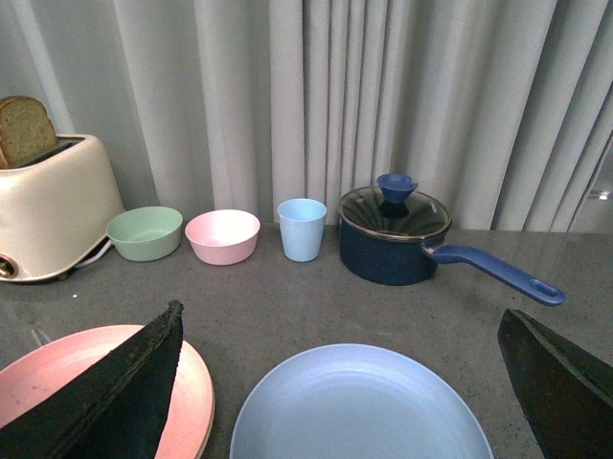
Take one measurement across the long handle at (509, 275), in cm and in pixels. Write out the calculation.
Real size ≈ 15.8 cm
Edge pixels: (437, 247), (565, 298)
Apparent size = sqrt((565 - 437)^2 + (298 - 247)^2) = 138 px
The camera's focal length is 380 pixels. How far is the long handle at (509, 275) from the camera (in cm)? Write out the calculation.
Depth = focal length * real size / apparent size = 380 * 15.8 / 138 = 43.5 cm
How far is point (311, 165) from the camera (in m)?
0.661
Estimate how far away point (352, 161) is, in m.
0.659
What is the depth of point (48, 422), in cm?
6.0
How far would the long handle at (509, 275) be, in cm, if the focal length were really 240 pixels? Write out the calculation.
Depth = focal length * real size / apparent size = 240 * 15.8 / 138 = 27.5 cm
